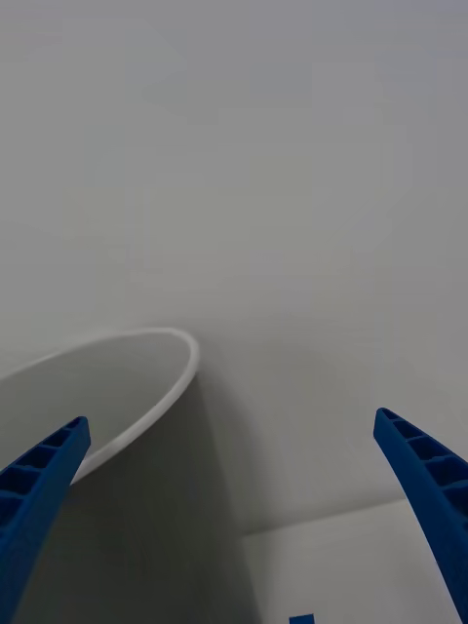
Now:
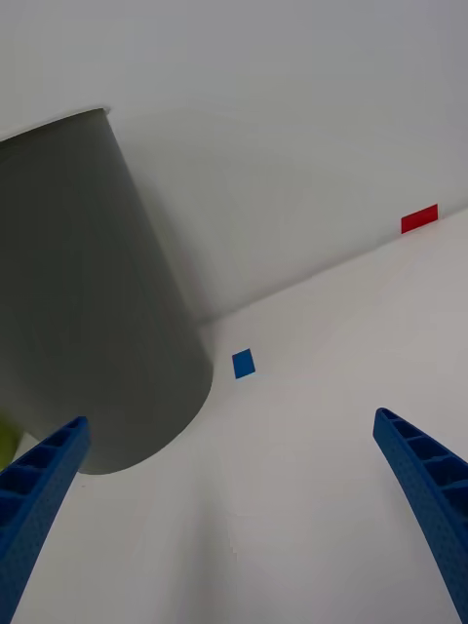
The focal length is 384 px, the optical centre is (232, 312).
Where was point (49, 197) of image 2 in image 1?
[105, 513]
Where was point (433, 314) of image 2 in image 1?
out of view
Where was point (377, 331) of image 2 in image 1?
out of view
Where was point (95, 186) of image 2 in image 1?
[163, 474]
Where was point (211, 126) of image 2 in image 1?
[299, 325]
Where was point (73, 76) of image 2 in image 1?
[158, 267]
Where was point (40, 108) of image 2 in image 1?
[117, 291]
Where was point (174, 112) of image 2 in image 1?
[260, 309]
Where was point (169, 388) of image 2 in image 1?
out of view
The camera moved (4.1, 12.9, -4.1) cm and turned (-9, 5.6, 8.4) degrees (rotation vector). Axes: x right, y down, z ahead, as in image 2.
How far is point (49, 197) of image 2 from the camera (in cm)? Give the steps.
In image 1: (105, 513)
Lens distortion: small
Corrected for the turn = (105, 513) rotated by (9, -5.6, -8.4) degrees = (98, 465)
Parallax in y = 465 - 197 = 268 px
Pixels from centre = 465 - 312 = 153 px
Depth = (focal length * move down - pixels from centre * move ahead) / parallax = (384 * 12.9 - 153 * (-4.1)) / 268 = (4953.6 - (-627.3)) / 268 = 5580.9 / 268 = 20.8 cm
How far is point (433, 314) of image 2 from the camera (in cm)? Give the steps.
In image 1: out of view, so can't triangulate
Estimated depth ≈ 30.7 cm
